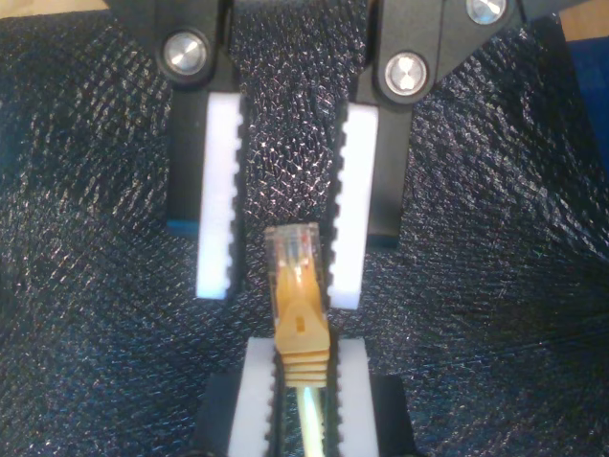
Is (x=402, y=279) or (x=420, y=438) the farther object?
(x=402, y=279)

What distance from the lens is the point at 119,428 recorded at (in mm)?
407

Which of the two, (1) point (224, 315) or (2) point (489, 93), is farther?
(2) point (489, 93)

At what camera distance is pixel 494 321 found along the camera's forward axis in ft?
1.42

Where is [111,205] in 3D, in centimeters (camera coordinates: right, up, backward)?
(-15.0, 1.8, -45.7)

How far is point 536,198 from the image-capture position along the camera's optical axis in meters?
0.46

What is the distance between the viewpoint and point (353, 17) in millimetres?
513

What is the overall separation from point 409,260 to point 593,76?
27.9cm

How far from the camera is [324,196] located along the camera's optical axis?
0.46 metres

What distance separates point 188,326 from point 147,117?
0.17m

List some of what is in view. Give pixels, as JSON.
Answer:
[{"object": "clear plug", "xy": [291, 249]}]

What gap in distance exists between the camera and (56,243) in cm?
44.9

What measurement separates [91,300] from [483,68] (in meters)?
0.37

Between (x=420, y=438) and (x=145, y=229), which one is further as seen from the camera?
(x=145, y=229)

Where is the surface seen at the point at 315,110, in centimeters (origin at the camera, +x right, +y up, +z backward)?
(0.9, 9.8, -48.6)

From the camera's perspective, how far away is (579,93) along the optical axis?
49.7 centimetres

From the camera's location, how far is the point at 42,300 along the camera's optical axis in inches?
17.23

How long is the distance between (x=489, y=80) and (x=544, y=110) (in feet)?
0.17
